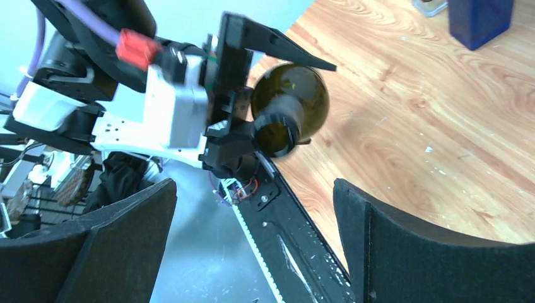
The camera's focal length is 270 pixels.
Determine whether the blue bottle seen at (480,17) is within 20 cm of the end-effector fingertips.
no
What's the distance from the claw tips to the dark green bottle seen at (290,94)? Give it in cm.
approx. 11.7 cm
